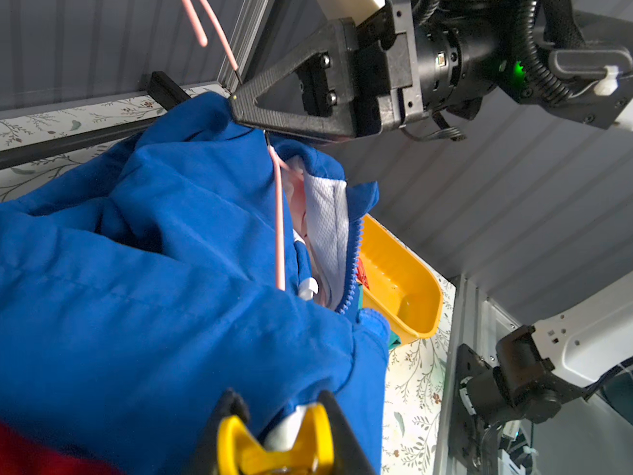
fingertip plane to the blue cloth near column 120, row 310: 1.4 in
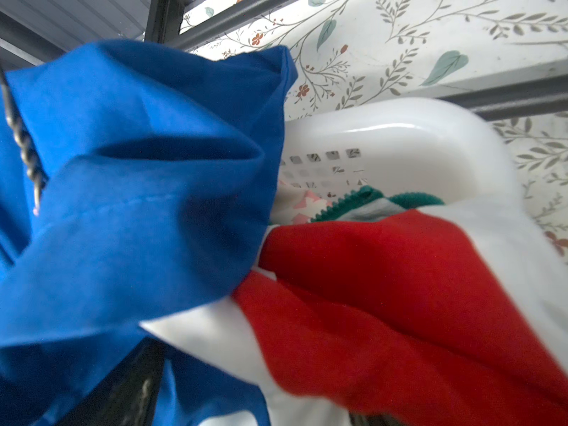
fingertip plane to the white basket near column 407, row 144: 1.9 in
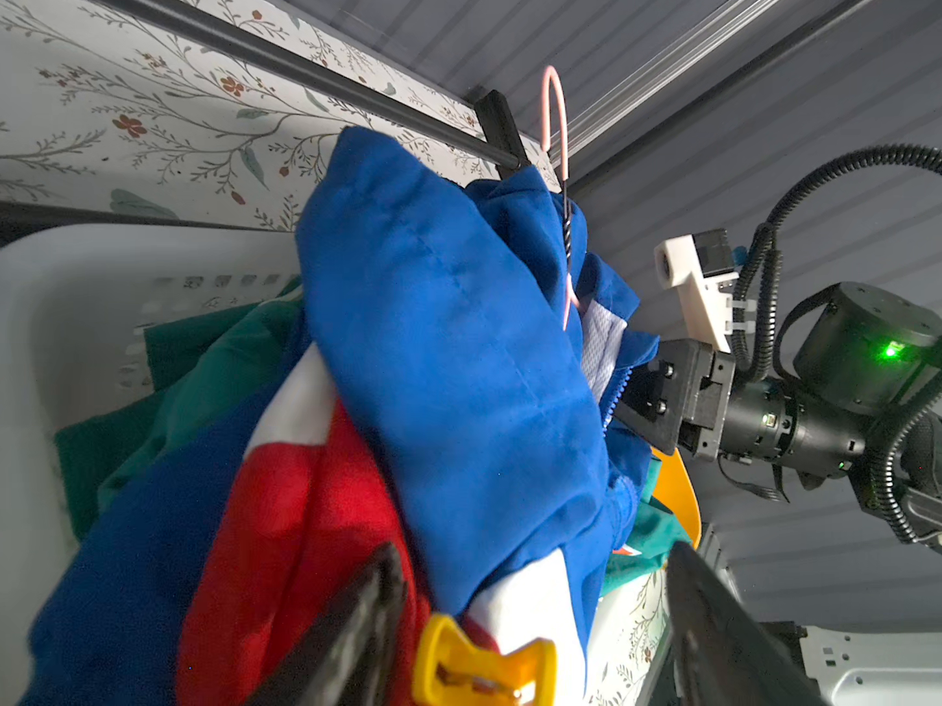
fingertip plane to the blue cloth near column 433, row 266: 2.0 in
